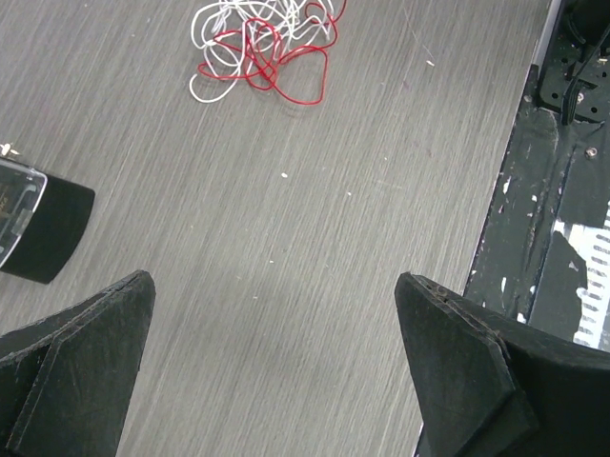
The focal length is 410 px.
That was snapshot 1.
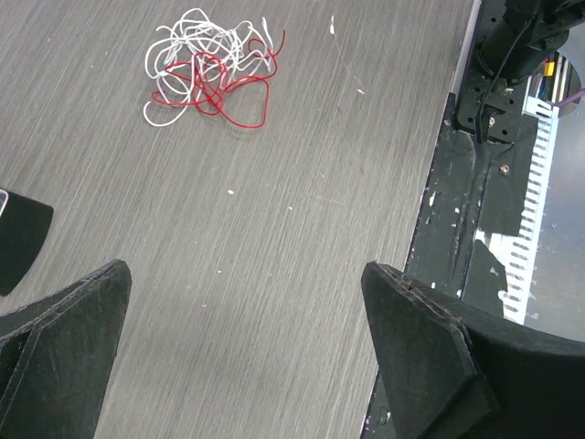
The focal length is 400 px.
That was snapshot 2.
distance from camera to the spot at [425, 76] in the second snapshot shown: 46.6 centimeters.
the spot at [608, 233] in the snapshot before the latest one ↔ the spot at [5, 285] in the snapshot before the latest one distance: 55.2 centimeters.
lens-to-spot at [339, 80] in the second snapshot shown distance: 44.7 centimeters.
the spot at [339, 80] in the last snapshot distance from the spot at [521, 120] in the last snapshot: 21.1 centimeters.
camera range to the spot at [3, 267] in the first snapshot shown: 29.3 centimeters.
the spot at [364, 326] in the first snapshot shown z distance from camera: 36.6 centimeters.
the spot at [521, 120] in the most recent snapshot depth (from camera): 46.5 centimeters.
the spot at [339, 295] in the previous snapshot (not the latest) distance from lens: 36.9 centimeters.
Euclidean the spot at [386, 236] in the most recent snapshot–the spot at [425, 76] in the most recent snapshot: 19.8 centimeters.
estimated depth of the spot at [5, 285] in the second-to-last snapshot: 34.7 centimeters.
